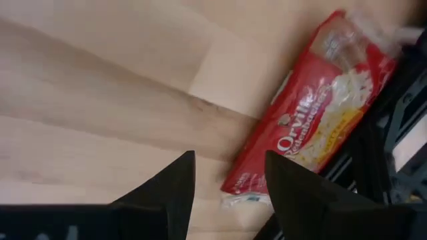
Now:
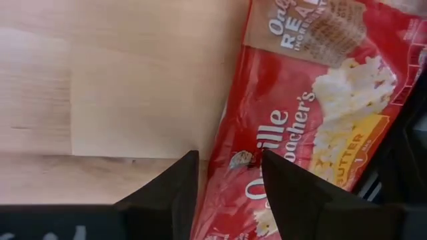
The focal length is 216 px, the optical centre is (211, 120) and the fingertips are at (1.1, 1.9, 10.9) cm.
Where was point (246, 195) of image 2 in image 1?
[277, 146]
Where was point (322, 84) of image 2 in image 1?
[337, 81]
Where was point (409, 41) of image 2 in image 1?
[381, 68]
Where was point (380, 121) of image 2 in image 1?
[357, 113]
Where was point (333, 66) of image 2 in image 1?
[345, 71]
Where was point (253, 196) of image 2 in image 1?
[281, 148]
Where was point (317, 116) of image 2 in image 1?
[328, 100]
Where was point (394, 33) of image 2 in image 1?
[376, 62]
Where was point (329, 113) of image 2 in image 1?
[334, 100]
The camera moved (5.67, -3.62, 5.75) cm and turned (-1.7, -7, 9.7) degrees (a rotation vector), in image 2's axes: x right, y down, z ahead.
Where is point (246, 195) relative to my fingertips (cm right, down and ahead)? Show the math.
Match in image 1: (277, 146)
Lens distortion: small
Corrected for the turn = (277, 146) rotated by (1.7, 7, -9.7) degrees = (310, 126)
Shift in y = 126 - 195 = -69 px
Pixels from centre = 126 - 120 = 6 px
Depth = (focal length * move down - pixels from centre * move ahead) / shift = (216 * (-3.62) - 6 * 5.75) / (-69) = (-781.92 - 34.5) / (-69) = -816.42 / (-69) = 11.8 cm
Right of the camera = (x - centre x) * depth / focal length = (246 - 211) * 11.8 / 216 = 1.9 cm
Down from the camera = (y - centre y) * depth / focal length = (195 - 120) * 11.8 / 216 = 4.1 cm
From the fingertips = (right, down, depth) - fingertips = (1.9, 4.1, 11.8) - (1.1, 1.9, 10.9) = (0.8, 2.2, 0.9) cm
Would the fingertips close on that exact spot? no
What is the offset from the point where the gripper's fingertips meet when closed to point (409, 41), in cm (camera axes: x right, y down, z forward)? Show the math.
Match in image 1: (381, 68)
Lens distortion: small
Corrected for the turn = (381, 68) rotated by (1.7, 7, -9.7) degrees = (417, 21)
Shift in y = 21 - 41 = -20 px
Pixels from centre = 21 - 120 = -99 px
Depth = (focal length * move down - pixels from centre * move ahead) / shift = (216 * (-3.62) - (-99) * 5.75) / (-20) = (-781.92 - (-569.25)) / (-20) = -212.67 / (-20) = 10.6 cm
Right of the camera = (x - centre x) * depth / focal length = (409 - 211) * 10.6 / 216 = 9.7 cm
Down from the camera = (y - centre y) * depth / focal length = (41 - 120) * 10.6 / 216 = -3.9 cm
From the fingertips = (right, down, depth) - fingertips = (9.7, -3.9, 10.6) - (1.1, 1.9, 10.9) = (8.6, -5.8, -0.3) cm
Would the fingertips close on that exact spot? no
